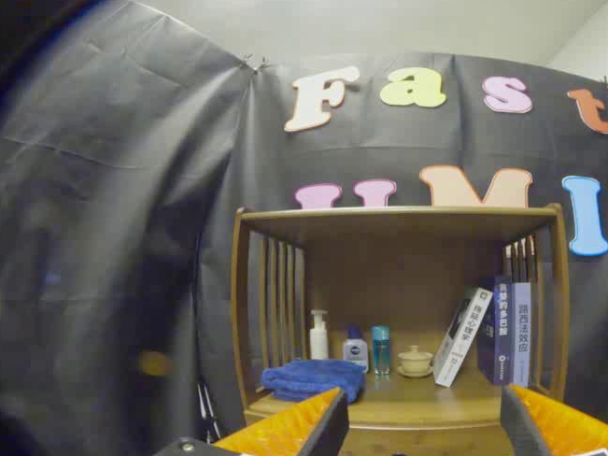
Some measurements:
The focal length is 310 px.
Q: How distant is the surface at (314, 327) from the surface at (585, 393)? (in cm)
A: Close to 95.0 centimetres.
Q: I'm trying to tell which is farther from the camera, the surface at (282, 372) or the surface at (349, 164).
A: The surface at (349, 164), it's more distant.
Q: Can you estimate how far the surface at (401, 115) is from the surface at (421, 374)? (in cm)
A: My estimate is 94.6 centimetres.
Q: Which sits closer to the camera, the surface at (413, 313) or the surface at (421, 374), in this frame?
A: Pretty sure it's the surface at (421, 374).
Q: How far would I have to move to get from the surface at (282, 372) to the surface at (349, 164) in a straight line? (in cm)
A: roughly 72.3 centimetres
Q: Work out how far the surface at (314, 327) is from the camera's viewpoint. (in cm)
A: It's 80.0 centimetres away.
Q: From the camera, how far is the surface at (585, 393)? (in cm)
A: I'd say 53.0 centimetres.
Q: Camera-to-surface at (401, 115) range? (in cm)
A: Around 99.2 centimetres.
